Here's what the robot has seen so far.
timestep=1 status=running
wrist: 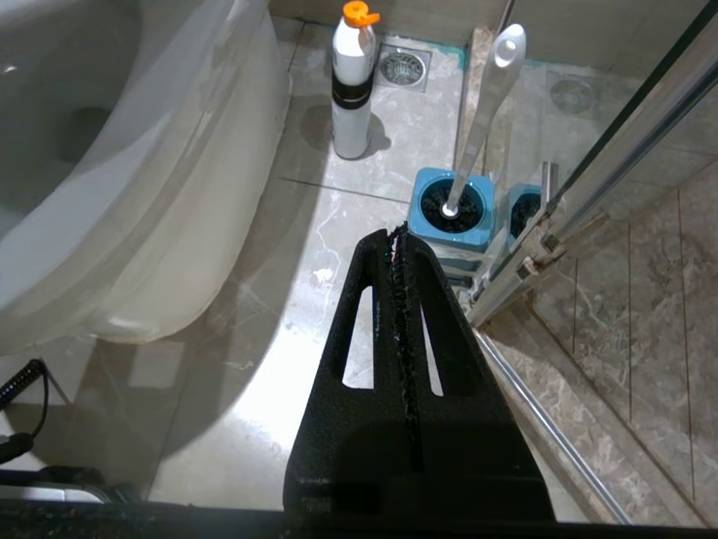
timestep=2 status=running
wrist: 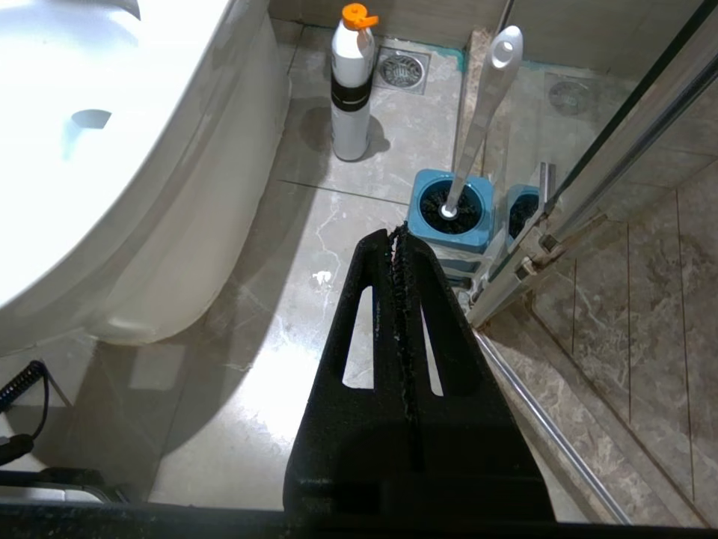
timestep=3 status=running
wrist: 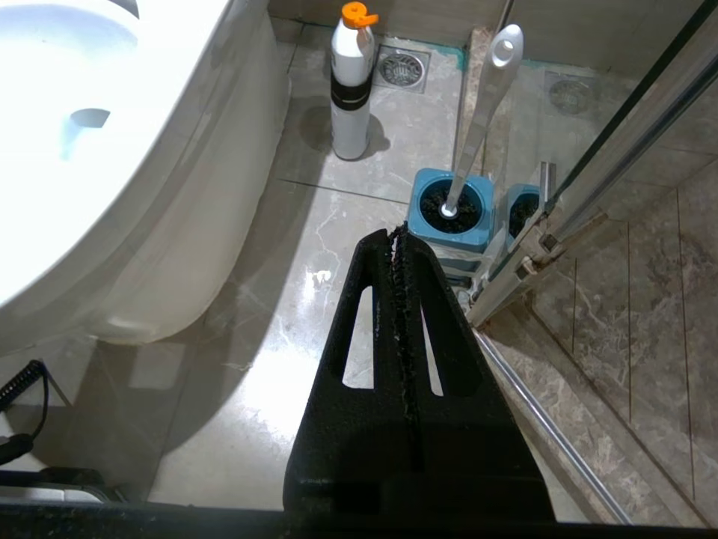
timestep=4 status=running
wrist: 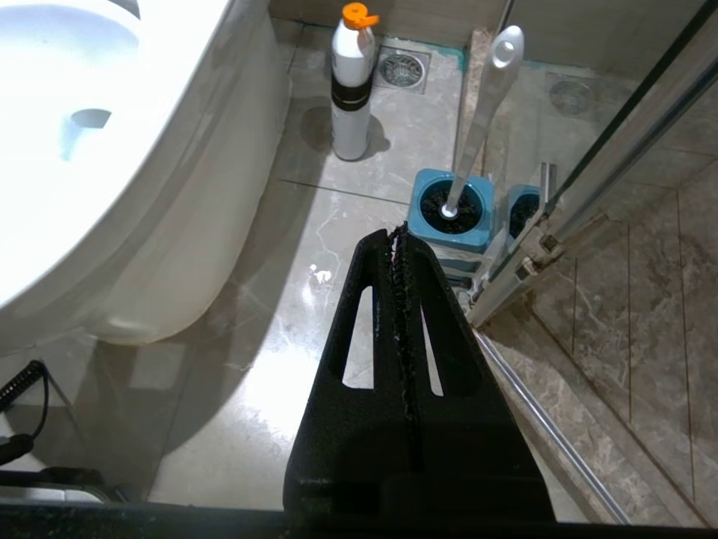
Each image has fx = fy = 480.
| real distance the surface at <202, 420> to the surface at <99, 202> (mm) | 419 |
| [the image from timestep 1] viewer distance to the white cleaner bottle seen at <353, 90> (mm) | 667 |
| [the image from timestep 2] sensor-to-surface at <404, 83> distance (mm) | 888 |
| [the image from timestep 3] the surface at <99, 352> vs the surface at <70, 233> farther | surface at <99, 352> |
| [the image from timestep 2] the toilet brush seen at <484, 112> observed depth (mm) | 420 |
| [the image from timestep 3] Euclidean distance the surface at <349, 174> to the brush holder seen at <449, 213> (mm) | 258 |
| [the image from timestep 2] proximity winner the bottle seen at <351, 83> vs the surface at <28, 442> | surface at <28, 442> |
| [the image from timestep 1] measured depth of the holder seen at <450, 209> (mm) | 604 |
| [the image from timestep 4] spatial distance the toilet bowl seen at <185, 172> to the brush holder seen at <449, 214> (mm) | 325 |
